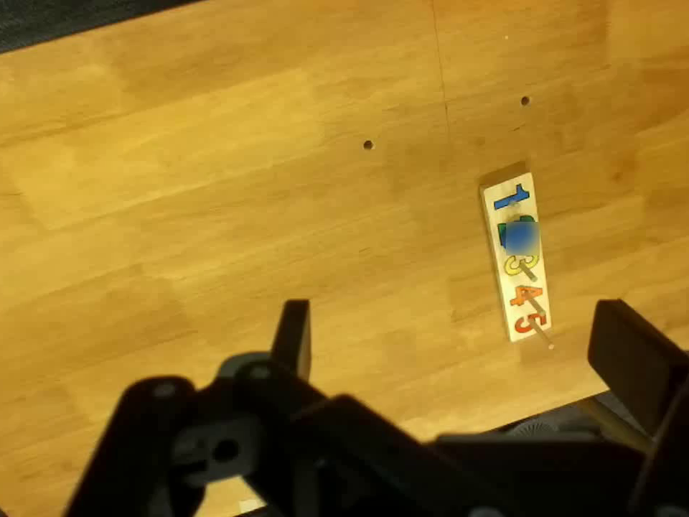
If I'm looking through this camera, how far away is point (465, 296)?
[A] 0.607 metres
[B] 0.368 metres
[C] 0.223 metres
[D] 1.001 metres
[A] 0.607 metres
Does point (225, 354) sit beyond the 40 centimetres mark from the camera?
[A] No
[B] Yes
[B] Yes
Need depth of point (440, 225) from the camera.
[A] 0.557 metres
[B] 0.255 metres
[A] 0.557 metres
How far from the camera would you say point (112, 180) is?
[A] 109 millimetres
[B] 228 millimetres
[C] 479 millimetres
[C] 479 millimetres
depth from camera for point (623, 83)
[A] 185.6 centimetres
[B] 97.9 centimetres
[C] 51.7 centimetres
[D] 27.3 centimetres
[C] 51.7 centimetres
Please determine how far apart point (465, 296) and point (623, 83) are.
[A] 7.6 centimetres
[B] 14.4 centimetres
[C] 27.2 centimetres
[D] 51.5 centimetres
[C] 27.2 centimetres
